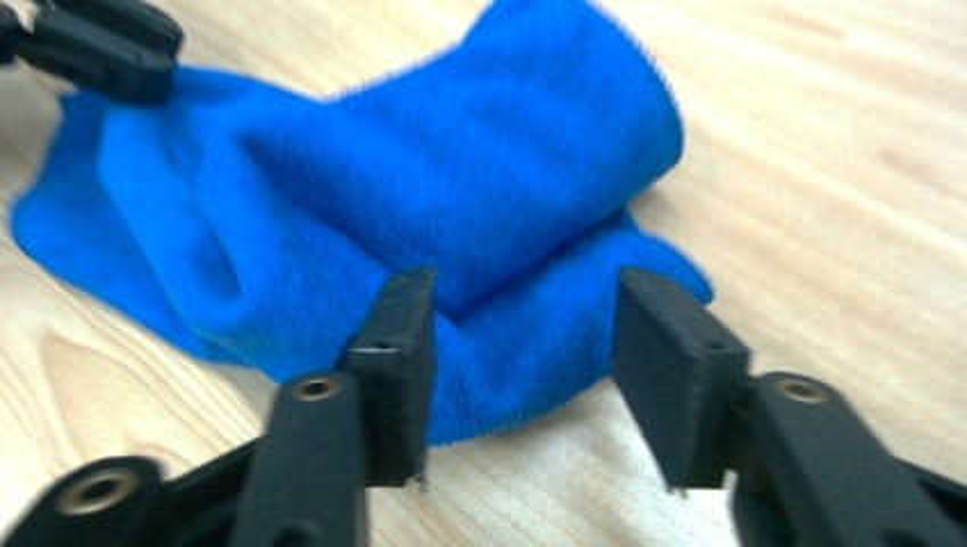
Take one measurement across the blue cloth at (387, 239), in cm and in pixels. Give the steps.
True span ≈ 17.6 cm
Opposite edges: (108, 300), (649, 183)
Span in the image = √((649 − 108)² + (300 − 183)²) = 554 px
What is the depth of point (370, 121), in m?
0.14
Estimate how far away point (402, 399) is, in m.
0.07
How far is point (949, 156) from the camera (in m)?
0.16
